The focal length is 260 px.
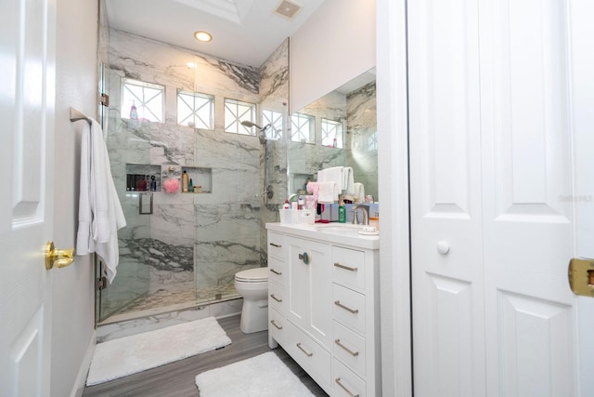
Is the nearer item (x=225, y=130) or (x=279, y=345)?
(x=279, y=345)

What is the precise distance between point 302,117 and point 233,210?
1402 mm

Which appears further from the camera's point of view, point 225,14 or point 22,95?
point 225,14

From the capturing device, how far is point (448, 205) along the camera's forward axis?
0.96 metres

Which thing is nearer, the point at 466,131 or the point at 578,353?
the point at 578,353

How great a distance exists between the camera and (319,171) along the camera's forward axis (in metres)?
2.31

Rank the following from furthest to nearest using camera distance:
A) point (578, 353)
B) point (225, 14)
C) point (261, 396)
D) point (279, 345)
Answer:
1. point (225, 14)
2. point (279, 345)
3. point (261, 396)
4. point (578, 353)

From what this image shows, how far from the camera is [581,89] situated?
66 cm

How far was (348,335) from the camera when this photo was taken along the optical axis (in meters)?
1.28

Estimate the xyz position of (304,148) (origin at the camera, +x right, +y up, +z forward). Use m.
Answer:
(0.08, 0.48, 2.49)

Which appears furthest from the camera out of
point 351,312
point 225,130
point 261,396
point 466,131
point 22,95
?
point 225,130

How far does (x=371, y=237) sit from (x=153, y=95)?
2.94m

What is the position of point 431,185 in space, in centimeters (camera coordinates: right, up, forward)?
(53, 5, 102)

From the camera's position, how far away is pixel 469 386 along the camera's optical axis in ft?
2.97

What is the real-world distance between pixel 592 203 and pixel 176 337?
257cm

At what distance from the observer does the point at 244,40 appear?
9.18 ft

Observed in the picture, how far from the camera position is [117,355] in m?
1.91

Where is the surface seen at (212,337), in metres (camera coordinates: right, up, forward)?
(-0.70, -1.15, 2.15)

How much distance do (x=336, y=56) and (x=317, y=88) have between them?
1.03 feet

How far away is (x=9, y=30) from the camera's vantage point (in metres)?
0.45

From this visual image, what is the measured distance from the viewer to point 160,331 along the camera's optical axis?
7.44 feet

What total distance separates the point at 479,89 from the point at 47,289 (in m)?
1.41

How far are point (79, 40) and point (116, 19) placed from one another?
135cm
